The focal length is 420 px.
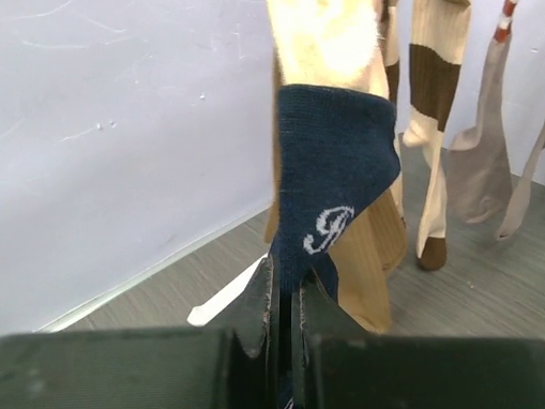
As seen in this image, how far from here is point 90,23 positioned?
442mm

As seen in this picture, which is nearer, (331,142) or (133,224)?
(331,142)

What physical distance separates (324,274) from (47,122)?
0.427 meters

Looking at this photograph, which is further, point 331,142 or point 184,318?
point 184,318

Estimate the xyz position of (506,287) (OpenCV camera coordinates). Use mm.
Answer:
(252, 89, 430)

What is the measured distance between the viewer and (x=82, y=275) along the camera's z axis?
1.803 ft

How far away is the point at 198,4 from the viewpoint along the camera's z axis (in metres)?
0.500

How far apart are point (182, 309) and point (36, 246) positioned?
0.618ft

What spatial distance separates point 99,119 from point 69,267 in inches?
7.47

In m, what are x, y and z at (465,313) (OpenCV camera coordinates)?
(0.197, 0.111, 0.413)

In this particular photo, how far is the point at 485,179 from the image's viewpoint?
0.438 m

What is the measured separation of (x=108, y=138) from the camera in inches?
19.71

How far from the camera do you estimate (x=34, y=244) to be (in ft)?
1.632

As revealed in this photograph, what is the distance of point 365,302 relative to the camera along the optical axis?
1.238 feet

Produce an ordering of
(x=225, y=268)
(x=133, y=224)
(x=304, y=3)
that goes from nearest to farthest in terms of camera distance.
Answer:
(x=304, y=3) → (x=225, y=268) → (x=133, y=224)

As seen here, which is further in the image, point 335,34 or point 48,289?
point 48,289

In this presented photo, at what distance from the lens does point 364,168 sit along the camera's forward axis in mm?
118

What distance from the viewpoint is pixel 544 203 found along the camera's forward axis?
0.526 metres

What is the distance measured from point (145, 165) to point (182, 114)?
0.264ft

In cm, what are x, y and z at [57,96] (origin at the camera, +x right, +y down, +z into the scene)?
(-22.3, -11.1, 45.1)

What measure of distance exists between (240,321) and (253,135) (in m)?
0.551

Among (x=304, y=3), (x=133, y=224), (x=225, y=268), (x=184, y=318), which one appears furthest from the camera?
(x=133, y=224)

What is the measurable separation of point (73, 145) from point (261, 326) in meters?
0.459
